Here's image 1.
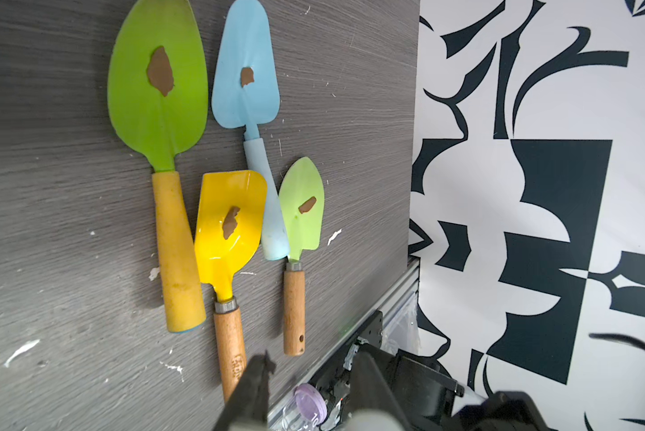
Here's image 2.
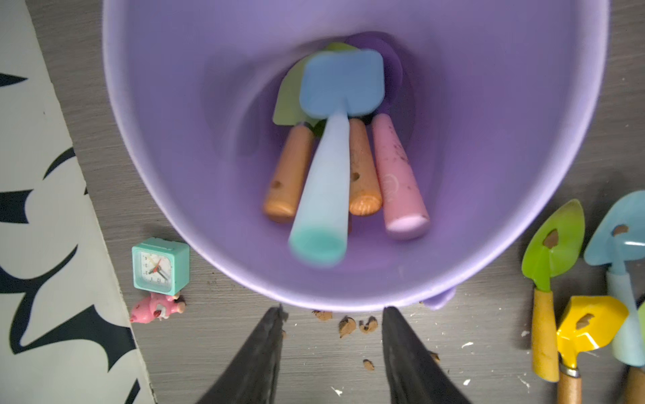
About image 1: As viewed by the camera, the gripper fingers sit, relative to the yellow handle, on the right.
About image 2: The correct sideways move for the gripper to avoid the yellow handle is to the left.
